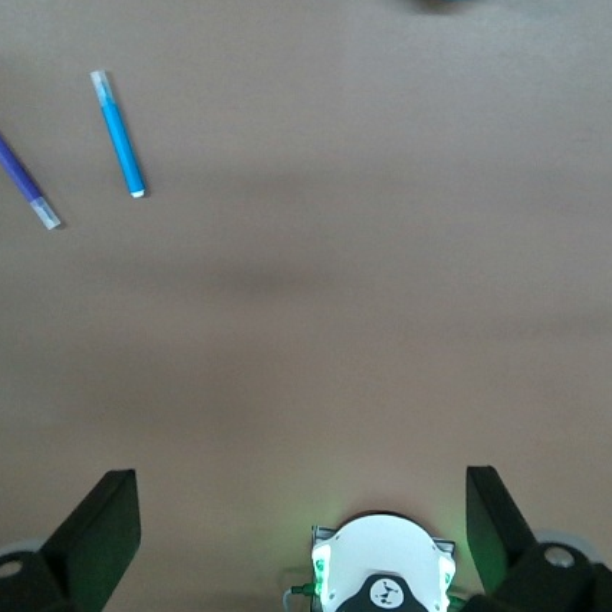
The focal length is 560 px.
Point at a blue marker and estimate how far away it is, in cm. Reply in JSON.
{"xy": [108, 104], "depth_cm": 56.9}
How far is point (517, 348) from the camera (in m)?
0.631
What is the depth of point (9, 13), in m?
0.556
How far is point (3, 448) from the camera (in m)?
0.734
